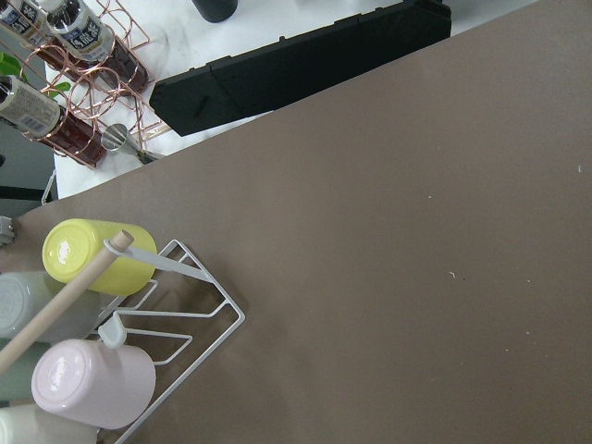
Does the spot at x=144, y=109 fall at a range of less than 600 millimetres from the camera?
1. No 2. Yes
1
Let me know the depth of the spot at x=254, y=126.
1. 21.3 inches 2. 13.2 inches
1
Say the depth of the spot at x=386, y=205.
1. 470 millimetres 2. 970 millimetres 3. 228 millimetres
1
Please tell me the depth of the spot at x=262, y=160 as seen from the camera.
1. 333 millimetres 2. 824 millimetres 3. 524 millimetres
3
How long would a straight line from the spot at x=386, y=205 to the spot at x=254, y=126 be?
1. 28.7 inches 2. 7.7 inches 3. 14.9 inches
2
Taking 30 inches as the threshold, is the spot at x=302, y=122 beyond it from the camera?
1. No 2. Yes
1
